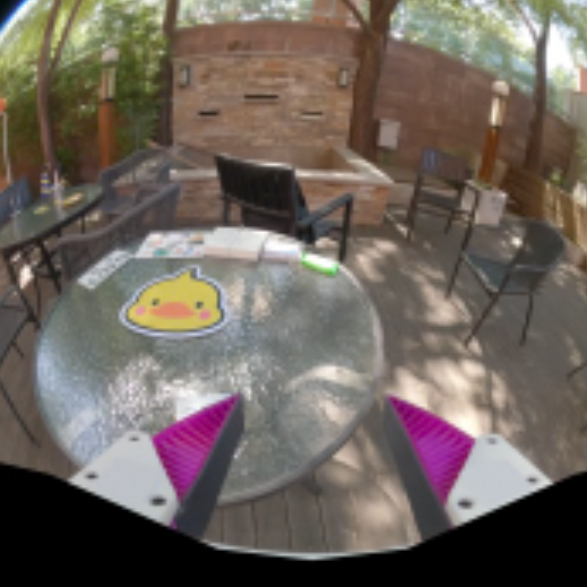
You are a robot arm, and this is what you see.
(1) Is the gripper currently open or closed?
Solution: The gripper is open.
(2) The spot at column 184, row 72 and the wooden deck near column 442, row 303: which of them is farther from the lens?
Solution: the spot at column 184, row 72
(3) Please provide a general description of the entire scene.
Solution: The photograph shows an outdoor patio with a wooden deck, glass-topped tables and several dark chairs. A yellow duck-face cutout, some papers and a bright green item rest on the nearest table, with the two fingers of a gripper in the foreground. A stone or brick structure, a wall and trees stand in the background.
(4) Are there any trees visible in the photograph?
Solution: Yes, trees are visible in the background.
(5) Along the viewing direction, how far away is the spot at column 195, row 283?
Solution: ~2.2 feet
(6) Checking: how far is the dark chair near column 273, row 198 from my camera right now?
Solution: ~4.1 feet
